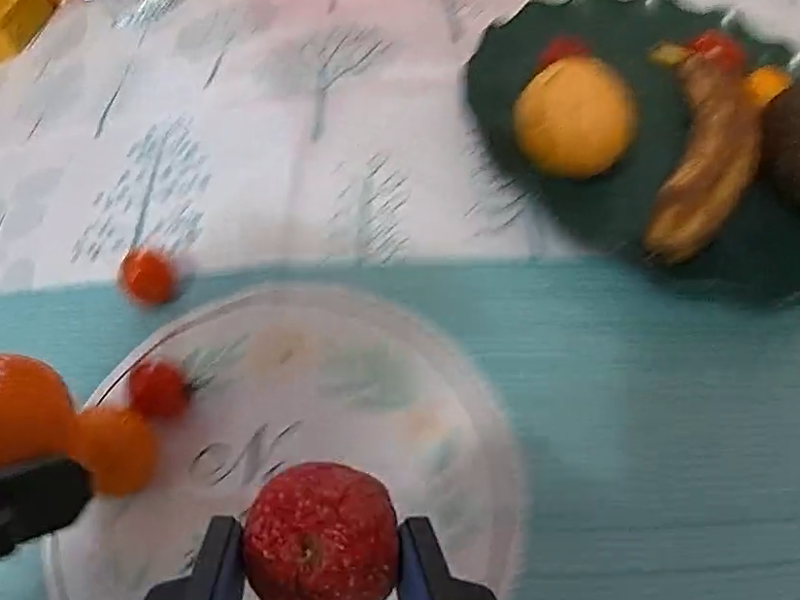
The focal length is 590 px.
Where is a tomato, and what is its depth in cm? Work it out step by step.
Pixel: (159, 388)
Endpoints: (127, 391), (192, 391)
Size in pixels = 192 - 127 = 65 px
True size ≈ 2.8 cm
Distance from the camera = focal length * true size / size in pixels = 590 * 2.8 / 65 = 25.4 cm
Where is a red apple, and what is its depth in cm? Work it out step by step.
Pixel: (322, 544)
Endpoints: (243, 545), (398, 545)
Size in pixels = 398 - 243 = 155 px
True size ≈ 2.9 cm
Distance from the camera = focal length * true size / size in pixels = 590 * 2.9 / 155 = 11.0 cm
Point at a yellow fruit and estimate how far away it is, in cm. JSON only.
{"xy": [575, 118], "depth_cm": 21.9}
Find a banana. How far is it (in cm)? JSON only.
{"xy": [711, 167], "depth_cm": 20.1}
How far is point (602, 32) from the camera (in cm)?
28.4
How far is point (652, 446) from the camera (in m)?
0.200
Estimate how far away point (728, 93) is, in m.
0.212
